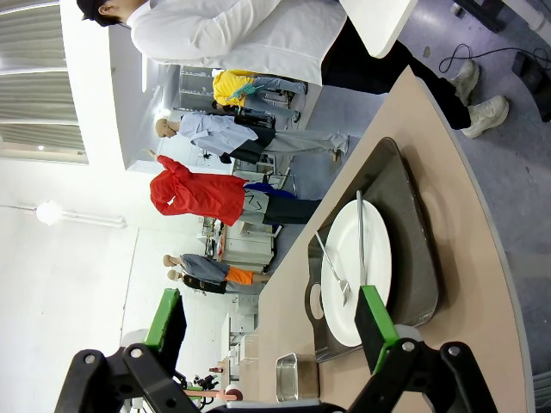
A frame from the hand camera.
**Distance of the dark handled tray at (422, 259) from the lens? Answer in a sentence.**
It's 0.375 m away.

**Camera-wise, the white plate at (370, 249) or the spot at pixel (41, 32), which is closer? Answer in a sentence.**
The white plate at (370, 249) is closer to the camera.

**How far off is the spot at pixel (365, 237) from whoever took this picture? Answer in a sentence.**
It's 0.510 m away.

**Which of the two, the spot at pixel (403, 107) or the spot at pixel (71, 128), is further from the camera? Answer in a sentence.**
The more distant is the spot at pixel (71, 128).

**How far does the camera sit from the spot at pixel (235, 287)? Tell me briefly.**
Around 4.856 m.

**Does the spot at pixel (76, 171) sit beyond the 6 m mark from the camera?**
no

**Could you estimate how far the spot at pixel (498, 40) is from the camera? Tell me briefly.**
Somewhere near 1.005 m.

